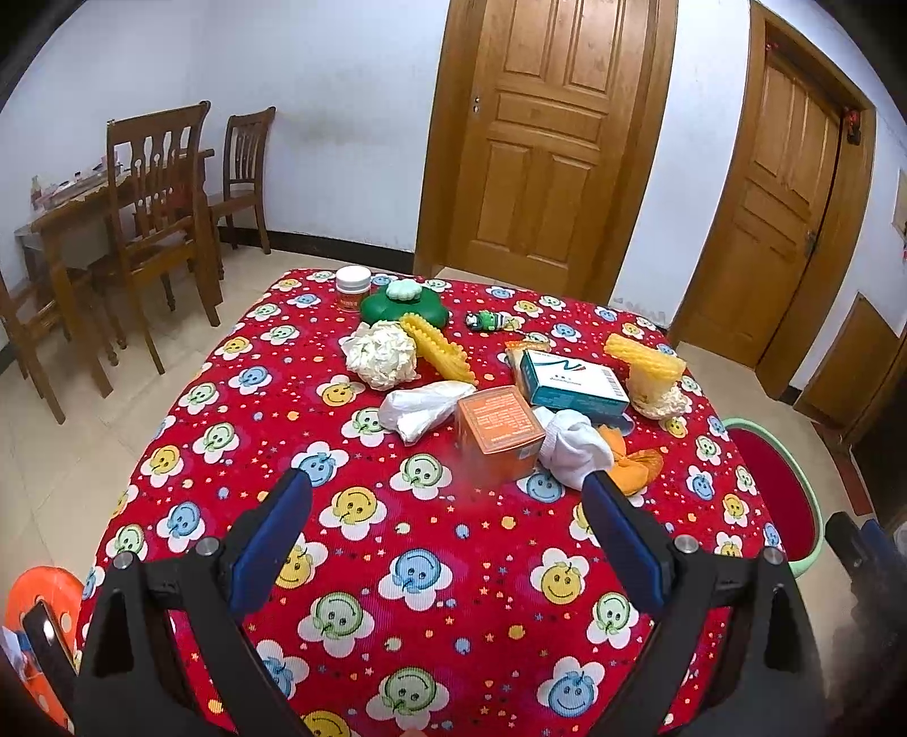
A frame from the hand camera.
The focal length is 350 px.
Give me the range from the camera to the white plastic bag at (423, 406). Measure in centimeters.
24.8

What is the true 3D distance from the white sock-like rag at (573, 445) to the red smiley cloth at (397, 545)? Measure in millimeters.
123

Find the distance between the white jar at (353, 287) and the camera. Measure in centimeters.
36.5

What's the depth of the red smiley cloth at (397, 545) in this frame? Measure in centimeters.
19.0

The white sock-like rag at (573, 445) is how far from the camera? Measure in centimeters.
20.4

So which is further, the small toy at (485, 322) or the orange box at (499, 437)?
small toy

